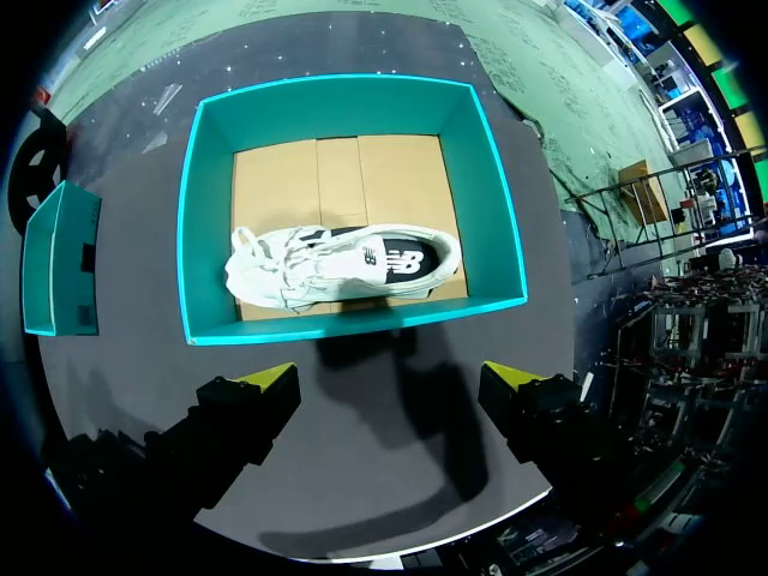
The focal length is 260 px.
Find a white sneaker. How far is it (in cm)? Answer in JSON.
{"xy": [294, 269], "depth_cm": 26.1}
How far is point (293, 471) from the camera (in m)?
0.318
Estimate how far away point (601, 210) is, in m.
1.225
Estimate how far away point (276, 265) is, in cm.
26.2
